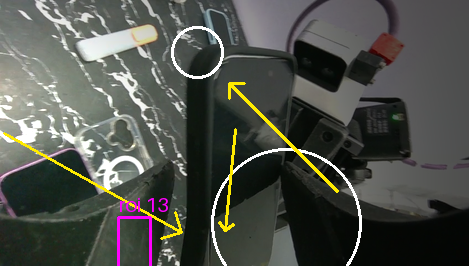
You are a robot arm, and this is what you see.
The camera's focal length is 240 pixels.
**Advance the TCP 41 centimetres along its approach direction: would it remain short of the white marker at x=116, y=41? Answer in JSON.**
{"estimate": false}

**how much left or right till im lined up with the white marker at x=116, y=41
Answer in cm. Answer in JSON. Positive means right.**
{"right_cm": -14.0}

